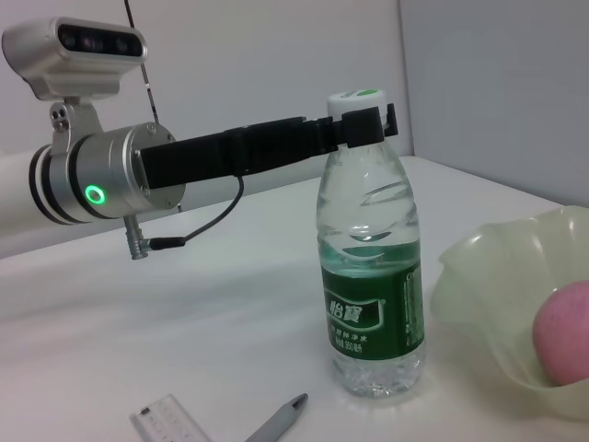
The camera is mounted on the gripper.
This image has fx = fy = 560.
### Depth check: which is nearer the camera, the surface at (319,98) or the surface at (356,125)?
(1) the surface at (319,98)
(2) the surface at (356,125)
2

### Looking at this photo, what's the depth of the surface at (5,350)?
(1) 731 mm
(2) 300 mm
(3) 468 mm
3

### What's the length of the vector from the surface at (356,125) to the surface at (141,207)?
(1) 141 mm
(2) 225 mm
1

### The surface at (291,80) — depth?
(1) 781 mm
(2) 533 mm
1

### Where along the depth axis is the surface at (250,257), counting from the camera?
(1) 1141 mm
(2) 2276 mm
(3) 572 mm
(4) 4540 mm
3

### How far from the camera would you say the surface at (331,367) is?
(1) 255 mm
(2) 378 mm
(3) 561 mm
2

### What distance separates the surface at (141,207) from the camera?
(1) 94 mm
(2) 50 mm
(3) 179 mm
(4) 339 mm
4

